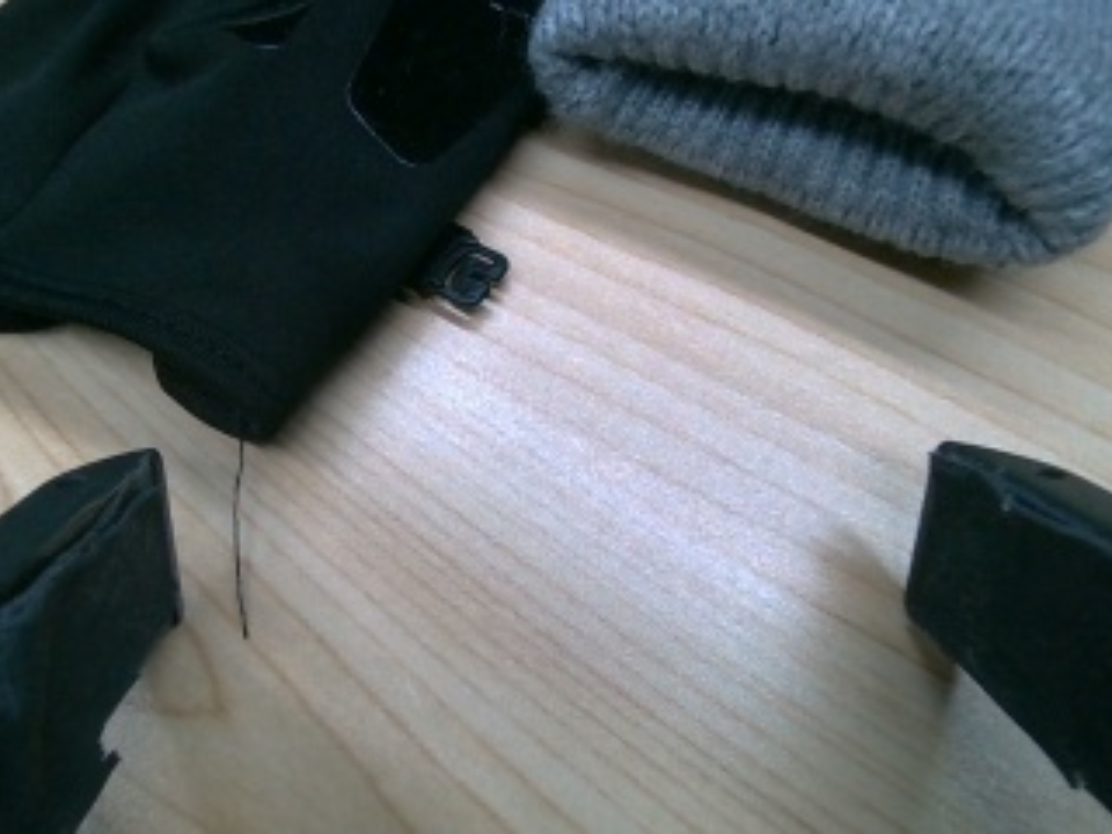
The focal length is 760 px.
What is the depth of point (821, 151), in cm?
11.3
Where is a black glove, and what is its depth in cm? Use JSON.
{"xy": [178, 172], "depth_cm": 10.8}
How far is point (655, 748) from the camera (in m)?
0.089
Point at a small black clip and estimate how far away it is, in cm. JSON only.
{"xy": [463, 269], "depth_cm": 11.7}
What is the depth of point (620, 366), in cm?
11.3
